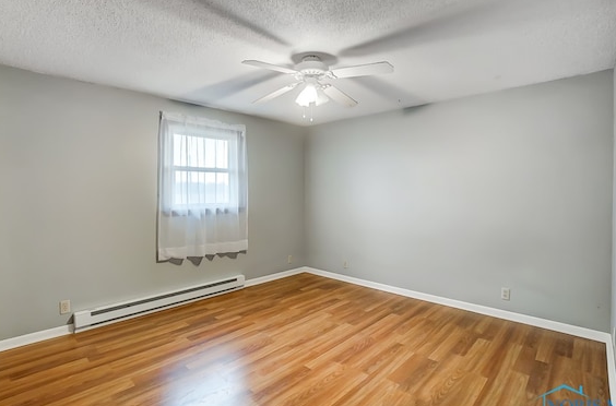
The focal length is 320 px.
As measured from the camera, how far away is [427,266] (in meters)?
3.87

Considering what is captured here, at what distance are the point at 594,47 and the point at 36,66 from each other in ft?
14.3

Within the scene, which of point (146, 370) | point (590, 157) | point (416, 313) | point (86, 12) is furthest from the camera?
point (416, 313)

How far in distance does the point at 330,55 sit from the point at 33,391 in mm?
3131

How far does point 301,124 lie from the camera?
16.8ft

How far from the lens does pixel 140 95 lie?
11.3ft

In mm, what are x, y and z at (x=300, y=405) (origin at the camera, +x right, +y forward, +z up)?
(-43, 1953, -1250)

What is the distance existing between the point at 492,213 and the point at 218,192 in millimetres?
3190

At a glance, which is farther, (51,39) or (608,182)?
(608,182)

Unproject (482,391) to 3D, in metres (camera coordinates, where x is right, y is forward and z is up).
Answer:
(1.15, 2.09, -1.25)

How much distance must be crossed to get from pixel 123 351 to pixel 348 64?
119 inches

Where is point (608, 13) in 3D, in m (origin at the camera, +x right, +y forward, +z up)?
(1.77, 1.88, 1.12)

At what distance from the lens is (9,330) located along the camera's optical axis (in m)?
2.70

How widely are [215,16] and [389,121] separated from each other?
2.78m

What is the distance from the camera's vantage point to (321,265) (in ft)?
16.6

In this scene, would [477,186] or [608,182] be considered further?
[477,186]

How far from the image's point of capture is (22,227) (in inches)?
109

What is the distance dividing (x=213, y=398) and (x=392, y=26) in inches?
104

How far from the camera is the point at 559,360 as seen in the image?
246 centimetres

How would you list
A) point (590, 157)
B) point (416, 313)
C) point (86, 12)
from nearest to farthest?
point (86, 12), point (590, 157), point (416, 313)

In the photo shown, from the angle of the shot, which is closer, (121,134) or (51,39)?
(51,39)

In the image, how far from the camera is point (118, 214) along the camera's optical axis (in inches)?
131

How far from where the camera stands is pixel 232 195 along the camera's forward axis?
4.23m
